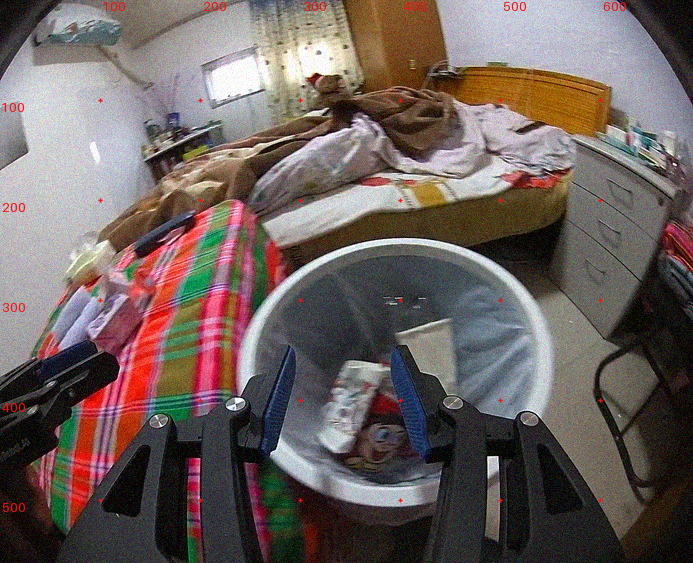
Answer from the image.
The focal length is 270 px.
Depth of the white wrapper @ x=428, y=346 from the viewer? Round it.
The depth is 0.2 metres.

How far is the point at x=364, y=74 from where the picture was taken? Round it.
Roughly 1.9 metres from the viewpoint.

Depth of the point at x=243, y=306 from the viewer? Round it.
That's 0.3 metres.

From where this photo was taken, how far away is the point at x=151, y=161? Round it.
Estimated at 1.8 metres.

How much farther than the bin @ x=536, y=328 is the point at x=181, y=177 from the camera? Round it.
My estimate is 0.9 metres.

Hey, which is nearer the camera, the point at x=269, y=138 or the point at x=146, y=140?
The closer one is the point at x=269, y=138.

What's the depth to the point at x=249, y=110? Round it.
It's about 2.1 metres away.

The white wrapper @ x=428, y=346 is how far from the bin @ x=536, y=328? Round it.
Roughly 0.1 metres in a straight line.

